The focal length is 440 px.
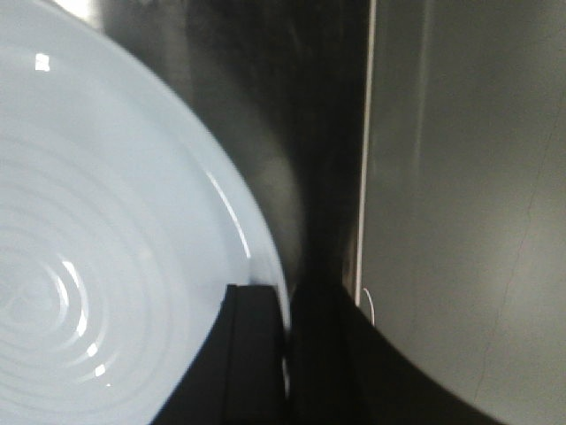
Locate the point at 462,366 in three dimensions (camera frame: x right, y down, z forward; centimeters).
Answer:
(38.5, 36.0, 95.4)

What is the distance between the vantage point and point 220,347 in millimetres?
85

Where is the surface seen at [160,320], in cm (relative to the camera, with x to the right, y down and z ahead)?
(-3.5, 3.5, 12.5)

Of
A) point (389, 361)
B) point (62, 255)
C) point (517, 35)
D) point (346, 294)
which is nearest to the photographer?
point (389, 361)

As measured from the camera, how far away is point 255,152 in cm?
11.8

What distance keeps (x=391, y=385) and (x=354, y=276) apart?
0.07 meters

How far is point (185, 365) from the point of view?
0.13 meters

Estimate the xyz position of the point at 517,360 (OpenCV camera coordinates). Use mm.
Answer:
(490, 339, 927)

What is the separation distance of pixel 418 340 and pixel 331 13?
0.95 metres

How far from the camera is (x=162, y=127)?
116mm

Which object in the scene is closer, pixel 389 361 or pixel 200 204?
pixel 389 361

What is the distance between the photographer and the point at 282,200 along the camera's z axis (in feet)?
0.41

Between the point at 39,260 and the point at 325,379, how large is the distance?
91 mm

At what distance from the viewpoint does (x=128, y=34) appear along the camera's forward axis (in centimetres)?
11.2

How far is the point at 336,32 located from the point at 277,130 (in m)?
0.03

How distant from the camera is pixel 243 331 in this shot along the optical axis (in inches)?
3.53

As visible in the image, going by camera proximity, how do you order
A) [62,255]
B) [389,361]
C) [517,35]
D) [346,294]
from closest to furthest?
[389,361] < [346,294] < [62,255] < [517,35]

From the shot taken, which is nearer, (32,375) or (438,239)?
(32,375)

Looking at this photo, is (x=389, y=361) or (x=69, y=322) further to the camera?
(x=69, y=322)

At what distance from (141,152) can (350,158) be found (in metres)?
0.06

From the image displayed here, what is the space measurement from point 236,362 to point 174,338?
0.05m

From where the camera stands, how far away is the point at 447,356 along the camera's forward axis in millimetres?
952

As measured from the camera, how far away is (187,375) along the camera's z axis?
7.7cm
